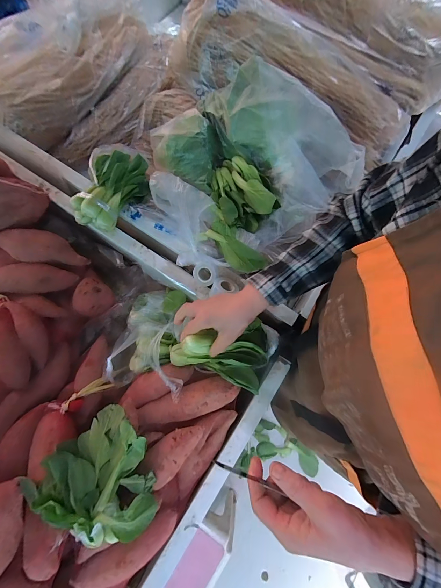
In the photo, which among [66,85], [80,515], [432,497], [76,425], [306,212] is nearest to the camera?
[432,497]

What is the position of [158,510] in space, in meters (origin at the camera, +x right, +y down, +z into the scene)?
(-0.102, 0.352, 0.417)

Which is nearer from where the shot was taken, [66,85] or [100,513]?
[100,513]

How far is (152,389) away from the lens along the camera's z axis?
458mm

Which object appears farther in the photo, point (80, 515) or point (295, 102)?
point (295, 102)

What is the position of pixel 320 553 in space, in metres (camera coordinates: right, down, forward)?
(0.098, 0.254, 0.250)

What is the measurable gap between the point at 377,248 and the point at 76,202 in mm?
523

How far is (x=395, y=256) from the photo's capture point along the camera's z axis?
0.227 m

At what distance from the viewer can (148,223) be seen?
0.563 meters

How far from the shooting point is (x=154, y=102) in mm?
717

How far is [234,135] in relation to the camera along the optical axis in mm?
526

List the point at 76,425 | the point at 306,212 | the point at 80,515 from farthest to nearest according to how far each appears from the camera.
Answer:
the point at 306,212 → the point at 76,425 → the point at 80,515

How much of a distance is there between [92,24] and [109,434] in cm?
99.1

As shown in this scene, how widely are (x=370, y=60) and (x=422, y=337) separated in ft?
2.214

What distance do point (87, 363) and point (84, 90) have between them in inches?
28.25

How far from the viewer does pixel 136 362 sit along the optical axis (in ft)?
1.633

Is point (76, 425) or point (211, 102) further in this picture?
point (211, 102)

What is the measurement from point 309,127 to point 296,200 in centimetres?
13.6

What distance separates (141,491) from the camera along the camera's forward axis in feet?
1.278

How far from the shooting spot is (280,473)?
27.9 centimetres

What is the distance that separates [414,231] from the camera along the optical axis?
210 millimetres

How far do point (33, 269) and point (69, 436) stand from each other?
0.332 meters

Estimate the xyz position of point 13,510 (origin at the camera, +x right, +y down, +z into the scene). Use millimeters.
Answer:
(-300, 314, 371)
